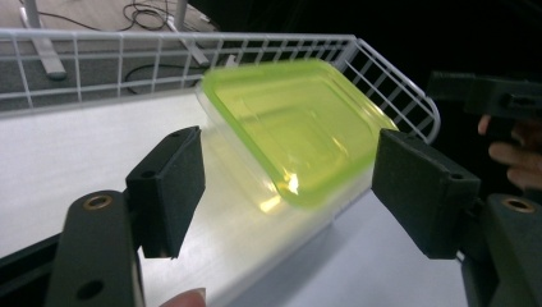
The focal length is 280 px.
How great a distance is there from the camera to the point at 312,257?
42.0 cm

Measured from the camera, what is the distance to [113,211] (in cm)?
6.5

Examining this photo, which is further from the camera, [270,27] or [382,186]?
[270,27]

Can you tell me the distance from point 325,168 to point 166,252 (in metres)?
0.126

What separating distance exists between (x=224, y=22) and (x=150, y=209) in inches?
85.77

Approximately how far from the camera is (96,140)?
0.179 m

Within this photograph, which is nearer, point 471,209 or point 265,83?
point 471,209

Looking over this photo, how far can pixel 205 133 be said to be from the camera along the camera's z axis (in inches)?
8.55

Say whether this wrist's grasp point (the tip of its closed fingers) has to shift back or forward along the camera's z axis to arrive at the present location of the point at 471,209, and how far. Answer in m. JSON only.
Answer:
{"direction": "back", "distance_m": 0.032}

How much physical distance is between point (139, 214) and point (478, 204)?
0.300 feet

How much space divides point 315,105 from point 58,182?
0.183 metres

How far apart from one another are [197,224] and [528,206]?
0.151m

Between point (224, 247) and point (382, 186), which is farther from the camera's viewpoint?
point (224, 247)

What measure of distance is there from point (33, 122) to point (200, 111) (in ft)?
0.352

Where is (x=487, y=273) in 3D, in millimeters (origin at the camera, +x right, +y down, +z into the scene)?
(53, 29, 67)

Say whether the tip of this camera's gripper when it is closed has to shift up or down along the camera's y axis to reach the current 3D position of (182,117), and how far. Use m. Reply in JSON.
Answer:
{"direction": "up", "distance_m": 0.024}

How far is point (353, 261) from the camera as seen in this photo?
1.467 ft

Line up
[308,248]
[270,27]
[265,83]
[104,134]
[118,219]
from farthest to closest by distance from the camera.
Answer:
1. [270,27]
2. [308,248]
3. [265,83]
4. [104,134]
5. [118,219]

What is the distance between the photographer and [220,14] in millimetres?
1996

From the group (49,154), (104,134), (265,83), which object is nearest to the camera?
(49,154)

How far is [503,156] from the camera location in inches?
10.17

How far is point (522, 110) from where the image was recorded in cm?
18.6

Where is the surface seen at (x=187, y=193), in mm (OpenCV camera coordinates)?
(-27, 13, 90)

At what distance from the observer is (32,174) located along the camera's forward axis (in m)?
0.153

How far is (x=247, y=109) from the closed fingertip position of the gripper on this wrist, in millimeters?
92

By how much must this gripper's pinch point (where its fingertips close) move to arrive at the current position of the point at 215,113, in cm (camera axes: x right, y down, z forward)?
(-3.9, -2.0, 6.3)

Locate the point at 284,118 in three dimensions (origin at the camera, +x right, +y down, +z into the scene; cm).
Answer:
(1.0, -2.6, 20.4)
